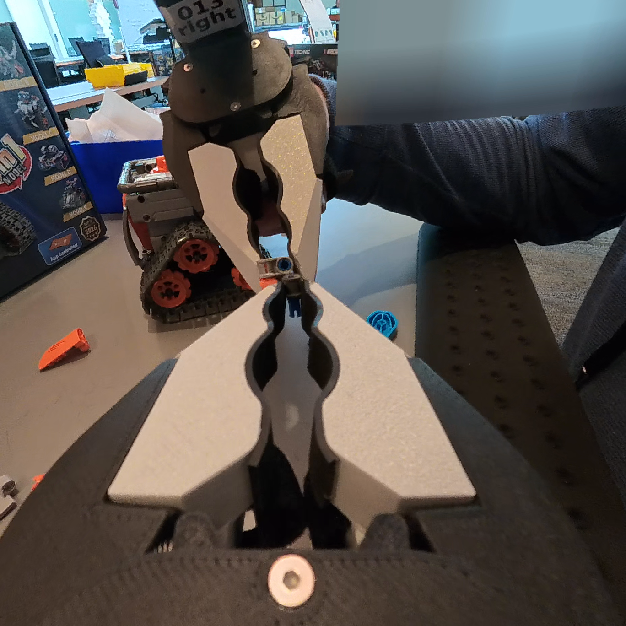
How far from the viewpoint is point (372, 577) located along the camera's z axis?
0.160 ft

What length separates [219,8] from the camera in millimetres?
193

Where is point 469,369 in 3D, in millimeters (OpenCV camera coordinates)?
(104, 39, 252)

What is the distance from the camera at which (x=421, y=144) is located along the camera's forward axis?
0.32 meters

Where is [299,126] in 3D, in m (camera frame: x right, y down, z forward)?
(-0.008, -0.099, 0.202)

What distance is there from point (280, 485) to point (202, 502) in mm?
158

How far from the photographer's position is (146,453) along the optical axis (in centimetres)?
6.8

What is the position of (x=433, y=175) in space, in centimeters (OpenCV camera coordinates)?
(10.6, -12.2, 34.2)

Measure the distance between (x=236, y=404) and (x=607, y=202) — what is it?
402 millimetres

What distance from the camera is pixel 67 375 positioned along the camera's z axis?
0.935 ft

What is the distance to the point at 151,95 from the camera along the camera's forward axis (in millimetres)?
2650

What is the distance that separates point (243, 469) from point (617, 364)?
263 millimetres

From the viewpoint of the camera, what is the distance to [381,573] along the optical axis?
49 mm

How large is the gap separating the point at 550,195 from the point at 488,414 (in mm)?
248

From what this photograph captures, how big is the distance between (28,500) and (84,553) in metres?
0.02

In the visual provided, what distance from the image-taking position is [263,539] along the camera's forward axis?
0.604 feet

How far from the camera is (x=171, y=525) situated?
5.8cm
